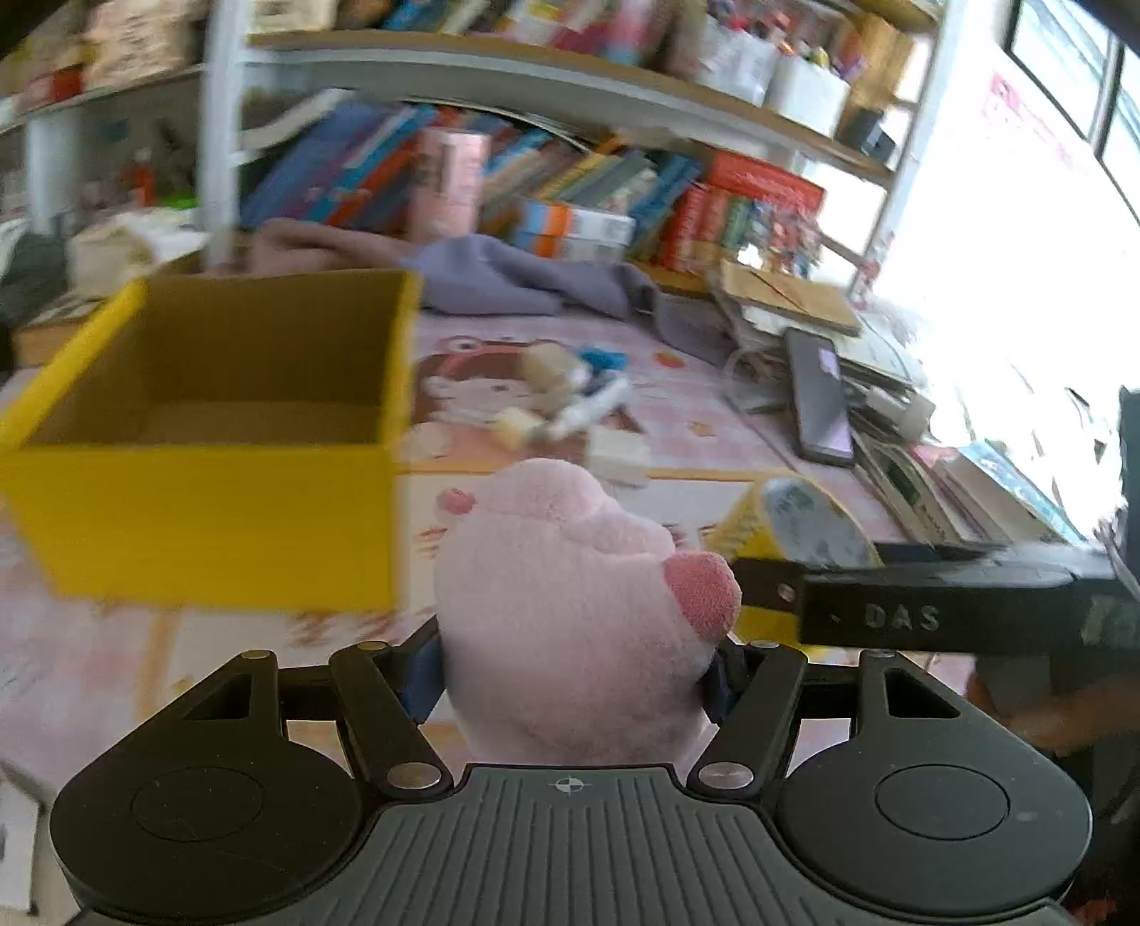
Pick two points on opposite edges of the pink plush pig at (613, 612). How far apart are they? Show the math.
Real size ≈ 6.6 cm
Endpoints: (435, 612), (738, 612)
Size in pixels = 738 − 435 = 303 px
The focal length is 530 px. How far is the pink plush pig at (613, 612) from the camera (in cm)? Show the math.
Distance from the camera = focal length × real size ÷ size in pixels = 530 × 6.6 ÷ 303 = 11.5 cm
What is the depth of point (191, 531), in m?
0.204
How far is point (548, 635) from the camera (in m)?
0.105
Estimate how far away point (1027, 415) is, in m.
1.075
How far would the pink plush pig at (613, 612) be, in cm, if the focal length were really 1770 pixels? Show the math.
Distance from the camera = focal length × real size ÷ size in pixels = 1770 × 6.6 ÷ 303 = 38.6 cm
